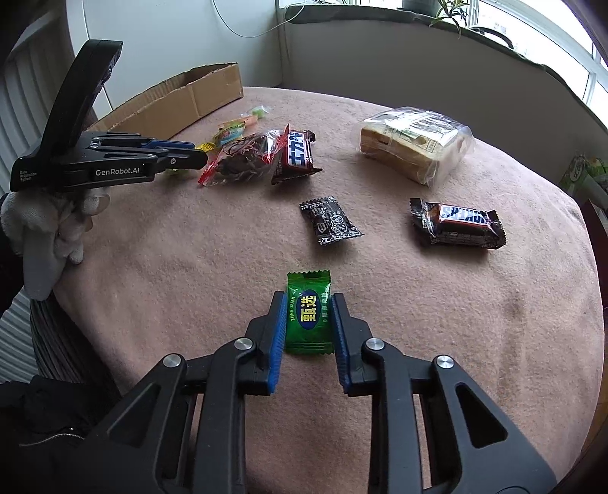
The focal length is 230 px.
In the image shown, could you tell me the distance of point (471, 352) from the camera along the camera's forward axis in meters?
0.101

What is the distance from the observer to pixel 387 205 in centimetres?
17.4

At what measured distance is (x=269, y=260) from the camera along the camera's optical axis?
14.7cm

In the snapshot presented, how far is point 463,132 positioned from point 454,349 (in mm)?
198

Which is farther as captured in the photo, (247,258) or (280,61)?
(280,61)

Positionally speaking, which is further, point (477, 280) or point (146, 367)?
point (477, 280)

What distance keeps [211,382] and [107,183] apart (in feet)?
0.442

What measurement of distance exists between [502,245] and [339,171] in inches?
5.91

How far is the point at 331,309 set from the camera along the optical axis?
112mm

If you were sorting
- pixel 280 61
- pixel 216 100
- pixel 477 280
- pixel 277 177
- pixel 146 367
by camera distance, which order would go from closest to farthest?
1. pixel 146 367
2. pixel 477 280
3. pixel 277 177
4. pixel 216 100
5. pixel 280 61

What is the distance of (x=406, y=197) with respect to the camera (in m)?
0.179

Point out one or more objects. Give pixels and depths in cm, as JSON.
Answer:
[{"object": "green wrapped candy", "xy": [310, 314], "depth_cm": 12.0}]

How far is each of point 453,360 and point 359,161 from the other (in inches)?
7.36

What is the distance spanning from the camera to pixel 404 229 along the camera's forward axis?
0.525ft

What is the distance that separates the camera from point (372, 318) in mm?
123

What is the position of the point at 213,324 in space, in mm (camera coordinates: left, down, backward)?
(53, 49, -123)

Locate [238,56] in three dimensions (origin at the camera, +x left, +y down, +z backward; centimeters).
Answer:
(20.2, -55.2, -52.3)

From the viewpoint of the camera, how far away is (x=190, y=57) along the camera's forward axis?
39.9 cm
